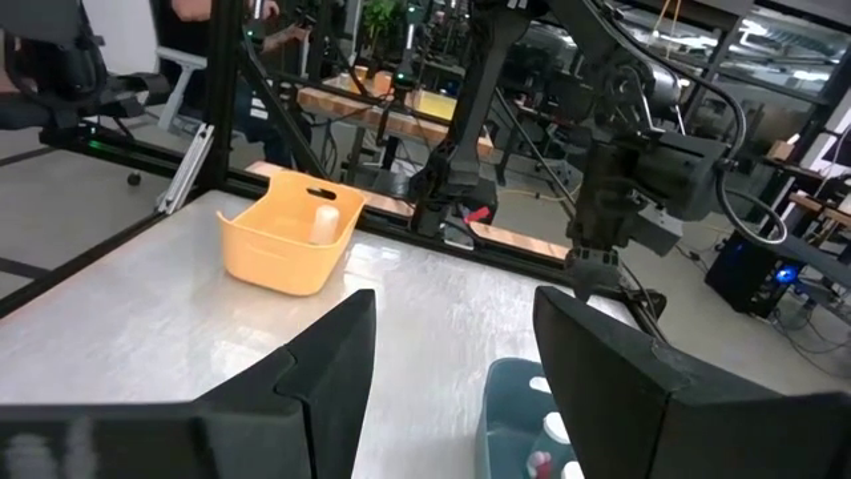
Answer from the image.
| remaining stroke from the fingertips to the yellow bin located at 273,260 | 13.6 inches |
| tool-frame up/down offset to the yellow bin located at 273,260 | Down 5.4 inches |
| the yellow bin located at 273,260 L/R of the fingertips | Left |
